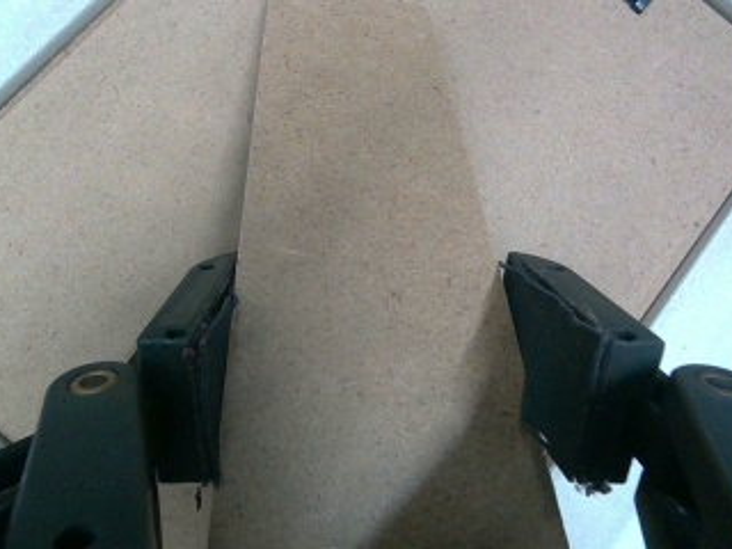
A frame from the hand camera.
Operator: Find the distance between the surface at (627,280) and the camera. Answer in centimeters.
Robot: I'd estimate 14.2 centimeters.
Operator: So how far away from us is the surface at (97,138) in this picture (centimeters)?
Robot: Approximately 15.0 centimeters.
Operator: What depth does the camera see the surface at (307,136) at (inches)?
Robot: Maybe 4.0 inches.
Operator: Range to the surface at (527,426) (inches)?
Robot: Around 3.3 inches.
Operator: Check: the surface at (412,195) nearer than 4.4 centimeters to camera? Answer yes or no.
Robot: No
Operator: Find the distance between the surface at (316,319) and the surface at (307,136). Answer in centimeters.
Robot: roughly 4.0 centimeters
